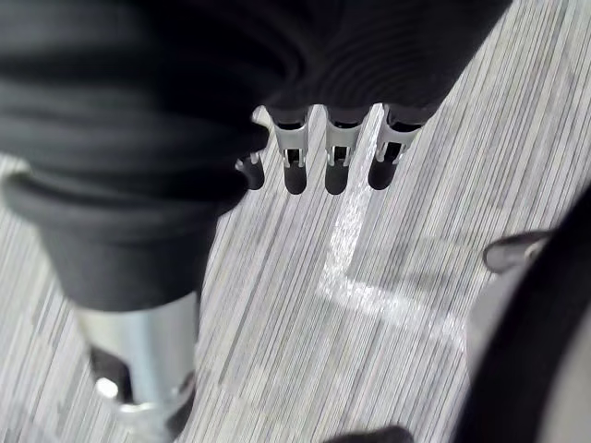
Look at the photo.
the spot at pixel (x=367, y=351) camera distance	0.520 m
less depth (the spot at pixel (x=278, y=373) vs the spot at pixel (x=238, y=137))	The spot at pixel (x=238, y=137)
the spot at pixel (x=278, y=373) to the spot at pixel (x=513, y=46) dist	0.811 m
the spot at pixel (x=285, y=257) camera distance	0.603 m
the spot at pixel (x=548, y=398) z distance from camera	0.173 m
